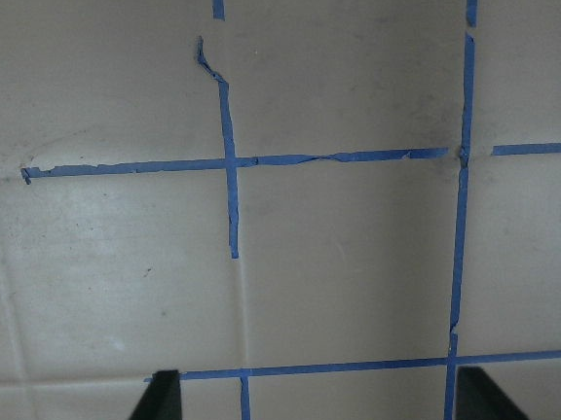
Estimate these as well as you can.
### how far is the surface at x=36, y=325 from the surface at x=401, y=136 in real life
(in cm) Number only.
43.5

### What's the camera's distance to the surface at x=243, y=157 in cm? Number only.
45.0

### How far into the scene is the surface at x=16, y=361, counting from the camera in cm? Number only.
49.8

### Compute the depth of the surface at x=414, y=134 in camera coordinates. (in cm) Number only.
44.8

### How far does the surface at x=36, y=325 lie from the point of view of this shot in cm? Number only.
48.8

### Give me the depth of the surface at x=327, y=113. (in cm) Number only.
44.2

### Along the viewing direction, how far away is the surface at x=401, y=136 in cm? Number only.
44.8

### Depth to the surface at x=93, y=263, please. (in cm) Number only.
47.3

